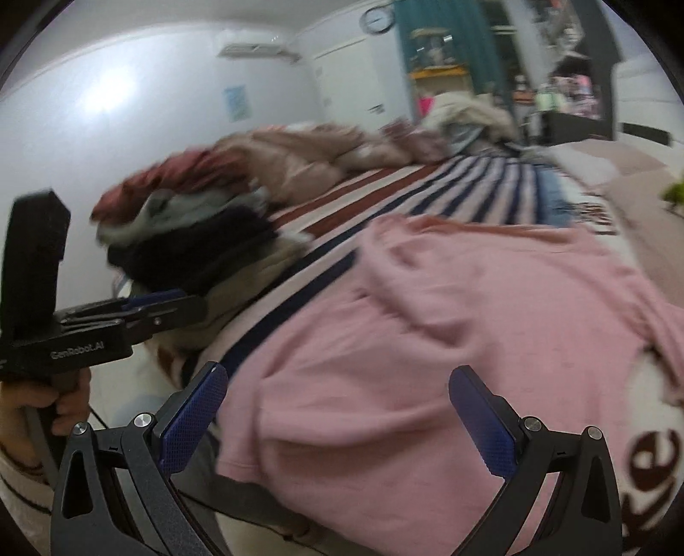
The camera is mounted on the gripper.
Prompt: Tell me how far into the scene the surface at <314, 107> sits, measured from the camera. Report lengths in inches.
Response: approx. 117.8 in

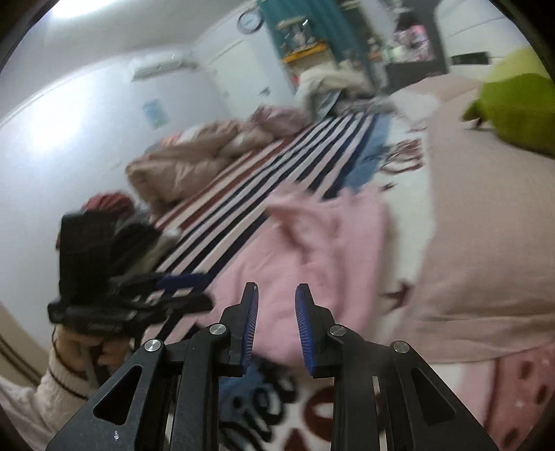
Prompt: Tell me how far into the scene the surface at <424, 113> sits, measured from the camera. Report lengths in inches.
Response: approx. 19.6 in

